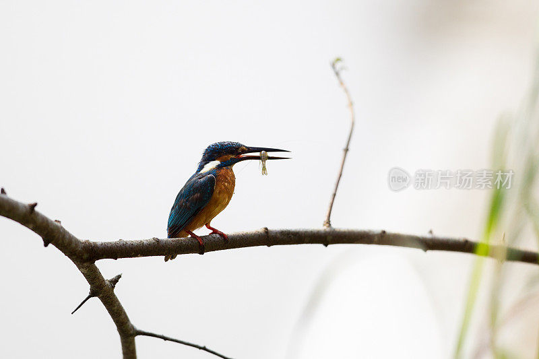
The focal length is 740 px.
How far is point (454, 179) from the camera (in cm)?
55.8
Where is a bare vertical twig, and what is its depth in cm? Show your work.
Location: (350, 137)
Opposite edges: (329, 227), (341, 60)
Size in pixels = √((341 − 329)² + (227 − 60)²) = 167 px
True size ≈ 13.1 cm
Distance from the camera = focal length × true size ÷ size in pixels = 740 × 13.1 ÷ 167 = 58.0 cm
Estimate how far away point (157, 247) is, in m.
0.488
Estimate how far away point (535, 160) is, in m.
0.400
